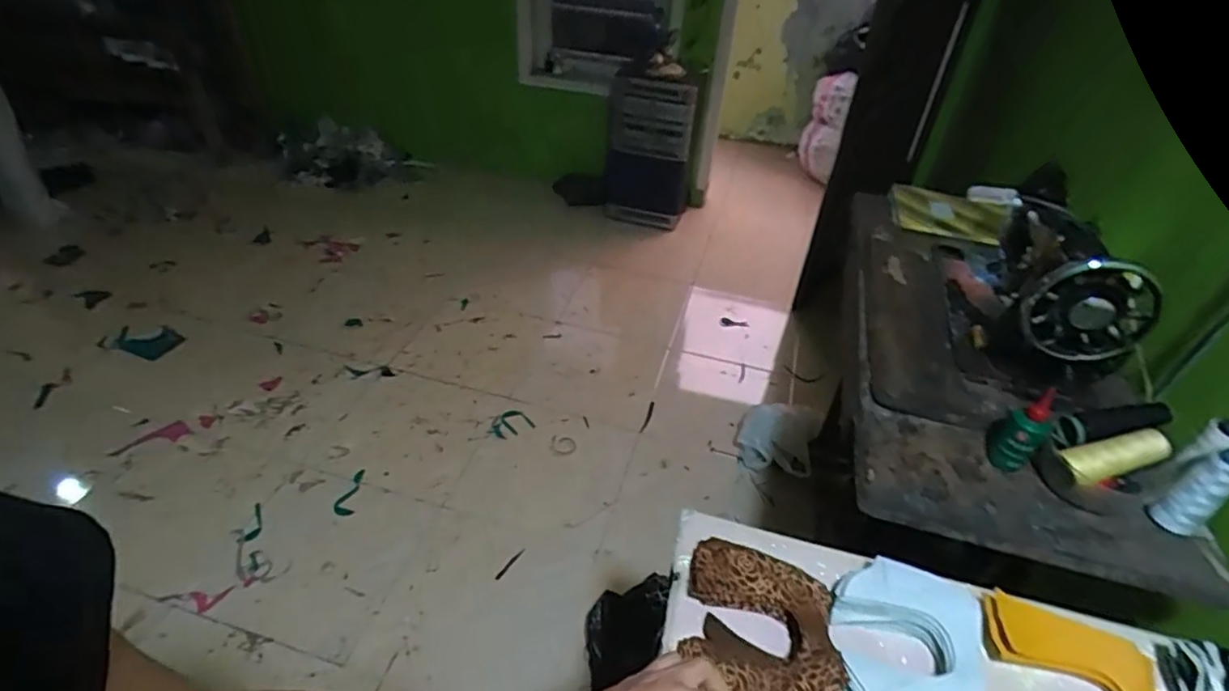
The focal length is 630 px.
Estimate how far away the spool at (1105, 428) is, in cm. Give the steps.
Edge pixels: (1052, 434), (1170, 409)
Actual span ~ 14.1 cm
Apparent span = sqrt((1170 - 1052)**2 + (434 - 409)**2) = 121 px
Distance from the camera = focal length * actual span / apparent span = 630 * 14.1 / 121 = 73.4 cm
